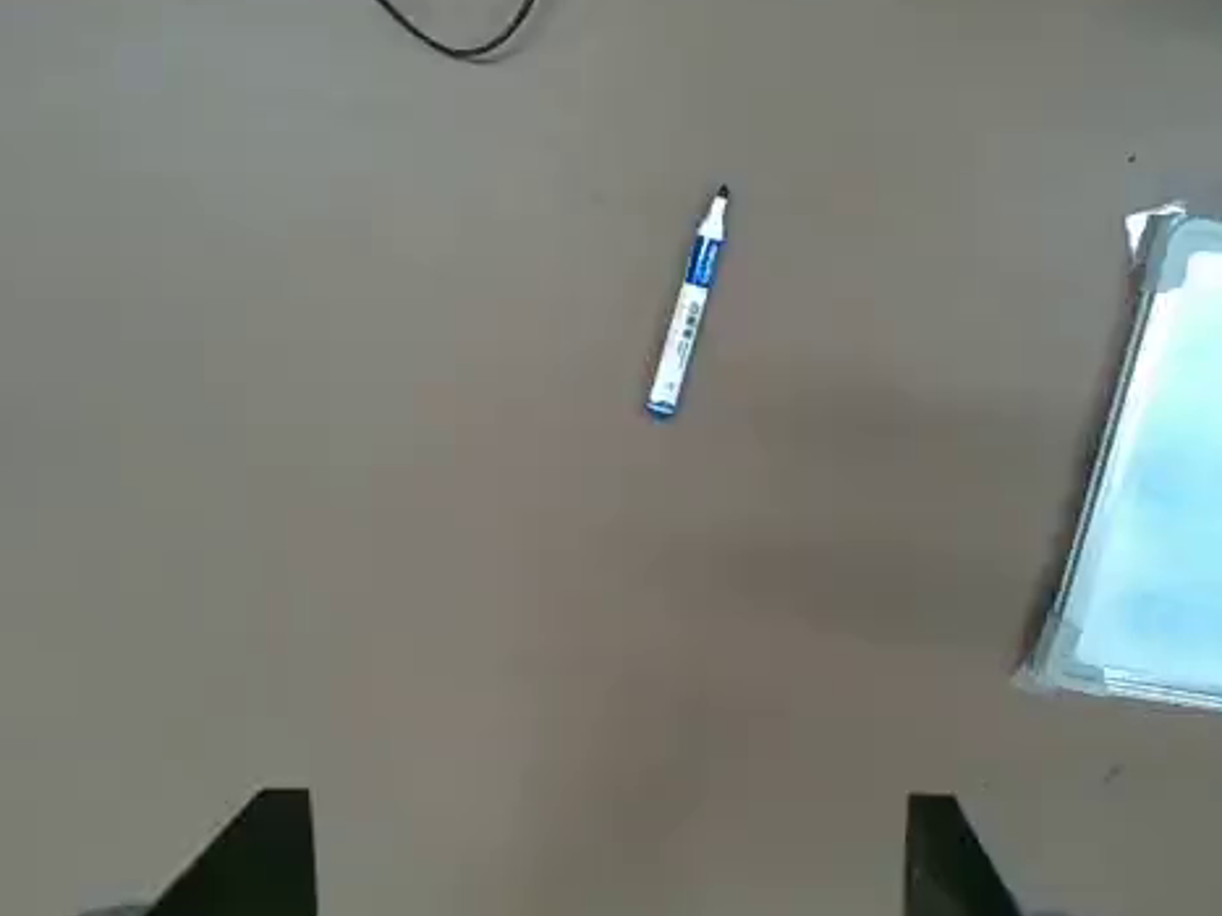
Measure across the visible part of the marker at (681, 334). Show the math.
True size ≈ 13.8 cm
Edges: (658, 417), (725, 186)
Size in pixels = √((725 - 658)² + (417 - 186)²) = 241 px
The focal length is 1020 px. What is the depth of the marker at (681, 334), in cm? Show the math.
Depth = focal length · true size / size in pixels = 1020 · 13.8 / 241 = 58.4 cm
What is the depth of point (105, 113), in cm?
55.9
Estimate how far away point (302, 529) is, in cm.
61.4
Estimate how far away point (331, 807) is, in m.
0.655
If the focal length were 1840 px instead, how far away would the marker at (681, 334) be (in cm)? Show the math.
Depth = focal length · true size / size in pixels = 1840 · 13.8 / 241 = 105.4 cm
